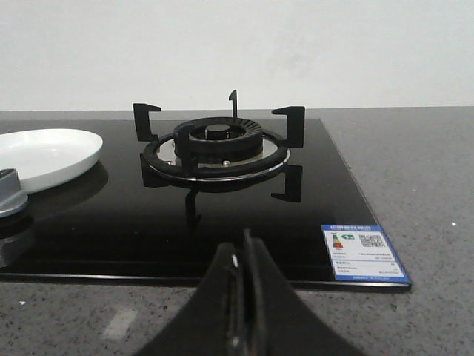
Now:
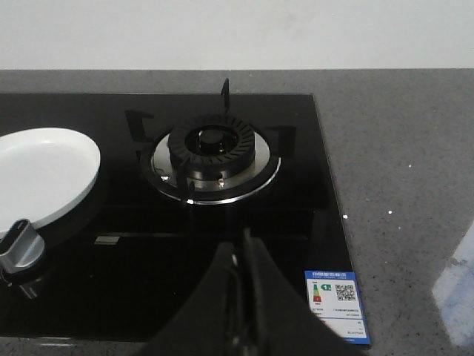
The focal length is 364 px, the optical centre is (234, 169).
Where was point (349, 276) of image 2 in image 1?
[374, 228]
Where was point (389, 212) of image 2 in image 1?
[413, 190]
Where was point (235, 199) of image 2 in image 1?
[243, 176]
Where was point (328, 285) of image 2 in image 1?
[350, 235]
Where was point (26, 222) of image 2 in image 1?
[12, 170]
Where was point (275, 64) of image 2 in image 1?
[282, 105]
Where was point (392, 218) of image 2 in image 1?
[417, 194]
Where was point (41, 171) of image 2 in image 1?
[39, 161]
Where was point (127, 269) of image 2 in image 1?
[115, 225]
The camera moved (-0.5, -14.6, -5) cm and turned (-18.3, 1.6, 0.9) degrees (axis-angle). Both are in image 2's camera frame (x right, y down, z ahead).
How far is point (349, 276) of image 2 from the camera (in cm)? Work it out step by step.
Same point in image 1: (374, 228)
Lens distortion: small
Without the rotation = (374, 228) rotated by (18.3, -1.6, -0.9) degrees = (362, 109)
Disparity in y = 109 - 276 = -167 px
Pixels from centre = 109 - 169 = -60 px
Depth = (focal length * move down - pixels from centre * move ahead) / disparity = (364 * (-14.6) - (-60) * (-5)) / (-167) = (-5314.4 - 300) / (-167) = -5614.4 / (-167) = 33.6 cm
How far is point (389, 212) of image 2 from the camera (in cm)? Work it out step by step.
Same point in image 1: (413, 190)
Lens distortion: small
Without the rotation = (413, 190) rotated by (18.3, -1.6, -0.9) degrees = (406, 69)
Disparity in y = 69 - 212 = -143 px
Pixels from centre = 69 - 169 = -100 px
Depth = (focal length * move down - pixels from centre * move ahead) / disparity = (364 * (-14.6) - (-100) * (-5)) / (-143) = (-5314.4 - 500) / (-143) = -5814.4 / (-143) = 40.7 cm
